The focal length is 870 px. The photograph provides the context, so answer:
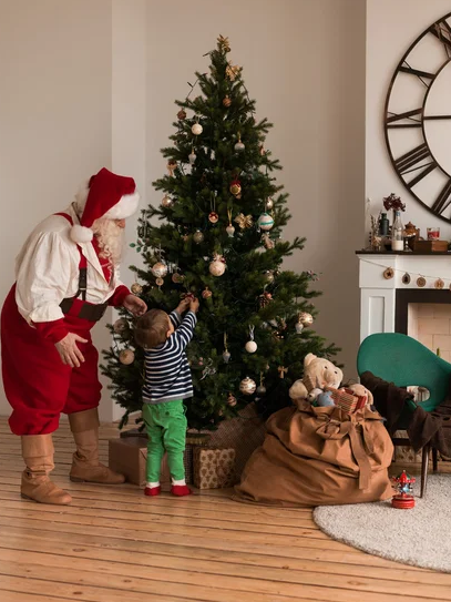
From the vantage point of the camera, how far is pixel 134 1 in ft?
20.0

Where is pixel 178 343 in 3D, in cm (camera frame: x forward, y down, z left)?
(392, 19, 21)

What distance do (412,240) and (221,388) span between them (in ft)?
5.63

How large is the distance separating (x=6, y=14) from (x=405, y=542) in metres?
4.50

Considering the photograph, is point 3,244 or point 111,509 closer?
point 111,509

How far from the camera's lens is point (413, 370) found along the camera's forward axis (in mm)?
4547

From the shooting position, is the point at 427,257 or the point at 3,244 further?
the point at 3,244

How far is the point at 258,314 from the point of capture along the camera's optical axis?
4124mm

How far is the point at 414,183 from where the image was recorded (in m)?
5.31

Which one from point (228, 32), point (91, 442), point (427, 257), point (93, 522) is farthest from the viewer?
point (228, 32)

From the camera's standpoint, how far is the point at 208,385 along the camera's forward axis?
13.6 feet

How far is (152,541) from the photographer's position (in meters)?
3.38

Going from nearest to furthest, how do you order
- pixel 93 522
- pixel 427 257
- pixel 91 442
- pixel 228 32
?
pixel 93 522 → pixel 91 442 → pixel 427 257 → pixel 228 32

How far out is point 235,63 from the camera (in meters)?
6.01

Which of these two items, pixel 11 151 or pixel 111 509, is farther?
pixel 11 151

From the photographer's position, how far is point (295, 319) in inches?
168

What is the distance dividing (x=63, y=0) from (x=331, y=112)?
1945mm

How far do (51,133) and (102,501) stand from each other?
2917 mm

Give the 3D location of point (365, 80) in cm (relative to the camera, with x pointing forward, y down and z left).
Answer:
(566, -143, -90)

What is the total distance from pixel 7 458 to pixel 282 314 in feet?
5.96

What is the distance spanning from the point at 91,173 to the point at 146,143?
1.92 feet

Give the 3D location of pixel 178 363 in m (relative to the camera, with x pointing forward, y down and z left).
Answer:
(3.94, 0.28, 0.21)

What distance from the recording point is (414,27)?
5.27 m
